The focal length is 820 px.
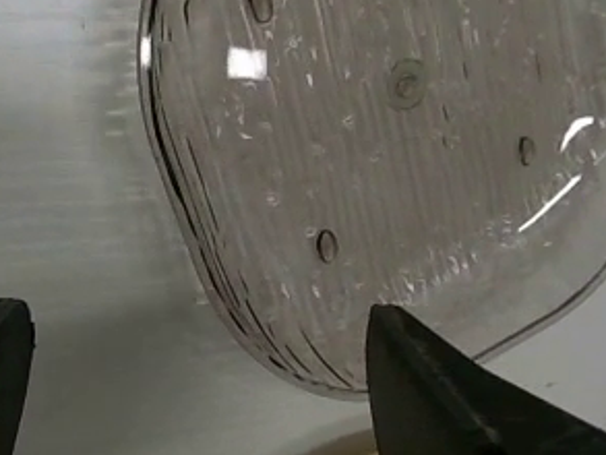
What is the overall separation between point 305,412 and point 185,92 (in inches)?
3.68

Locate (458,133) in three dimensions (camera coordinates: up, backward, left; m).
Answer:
(0.024, -0.215, -0.040)

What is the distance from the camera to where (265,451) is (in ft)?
0.707

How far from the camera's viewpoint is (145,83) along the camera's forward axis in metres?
0.172

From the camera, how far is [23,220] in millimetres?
170

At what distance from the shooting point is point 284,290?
202 mm

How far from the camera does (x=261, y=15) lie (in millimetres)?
181

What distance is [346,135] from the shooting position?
19.9 centimetres

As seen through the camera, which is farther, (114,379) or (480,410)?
(114,379)

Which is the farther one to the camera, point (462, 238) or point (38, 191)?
point (462, 238)

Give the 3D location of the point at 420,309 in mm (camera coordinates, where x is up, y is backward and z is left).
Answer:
(-22, -223, -31)

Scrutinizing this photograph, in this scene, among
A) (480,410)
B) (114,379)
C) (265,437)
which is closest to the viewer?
(480,410)

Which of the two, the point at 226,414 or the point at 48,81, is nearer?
the point at 48,81

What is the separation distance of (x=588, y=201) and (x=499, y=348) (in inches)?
1.97

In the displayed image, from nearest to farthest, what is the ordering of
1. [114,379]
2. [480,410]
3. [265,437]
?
[480,410] → [114,379] → [265,437]

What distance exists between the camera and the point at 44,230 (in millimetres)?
173

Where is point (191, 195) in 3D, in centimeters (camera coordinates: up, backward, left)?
(0.7, -18.3, 2.6)

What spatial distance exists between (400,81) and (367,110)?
0.037ft

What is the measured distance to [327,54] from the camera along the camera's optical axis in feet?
0.628

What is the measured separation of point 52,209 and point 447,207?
104mm

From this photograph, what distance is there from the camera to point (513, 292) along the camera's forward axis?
24.2 centimetres

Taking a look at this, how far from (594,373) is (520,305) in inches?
1.79

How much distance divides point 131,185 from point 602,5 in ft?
0.446
